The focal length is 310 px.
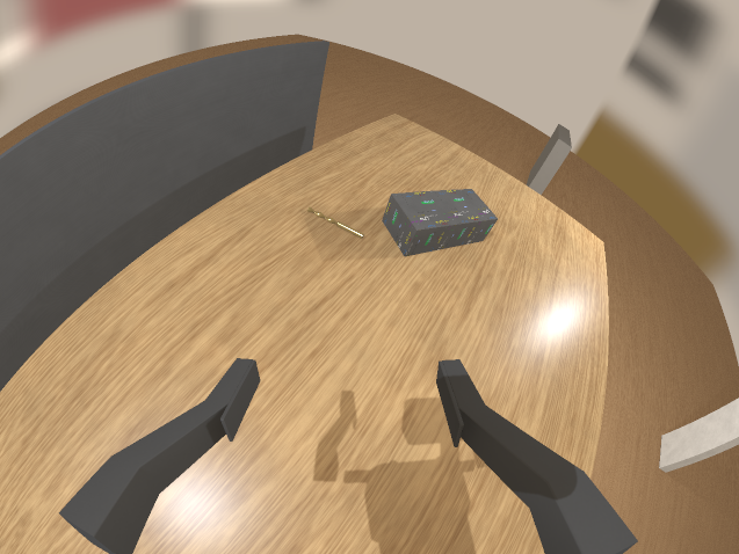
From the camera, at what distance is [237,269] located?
0.325 metres

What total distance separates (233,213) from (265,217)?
0.044 meters

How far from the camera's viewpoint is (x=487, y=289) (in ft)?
1.294

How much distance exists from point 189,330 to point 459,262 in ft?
1.132

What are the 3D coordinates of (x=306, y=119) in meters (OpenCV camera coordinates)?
(-0.183, -0.460, 0.808)

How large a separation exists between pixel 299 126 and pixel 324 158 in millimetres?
403

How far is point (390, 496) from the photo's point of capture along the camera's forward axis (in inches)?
8.63

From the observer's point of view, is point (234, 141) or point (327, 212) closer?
point (327, 212)

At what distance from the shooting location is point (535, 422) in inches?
11.32

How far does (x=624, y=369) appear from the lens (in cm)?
132.0

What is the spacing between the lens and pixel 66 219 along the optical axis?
13.46 inches

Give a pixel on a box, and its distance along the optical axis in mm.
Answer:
(436, 219), 377 mm

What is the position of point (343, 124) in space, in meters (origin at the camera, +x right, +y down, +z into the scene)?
(-0.196, -1.171, 2.159)

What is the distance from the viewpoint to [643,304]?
176.9cm

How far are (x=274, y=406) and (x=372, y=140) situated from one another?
51.4 centimetres

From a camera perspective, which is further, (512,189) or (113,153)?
(512,189)

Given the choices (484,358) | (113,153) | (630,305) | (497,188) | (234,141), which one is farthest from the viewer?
(630,305)

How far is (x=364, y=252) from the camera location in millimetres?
384
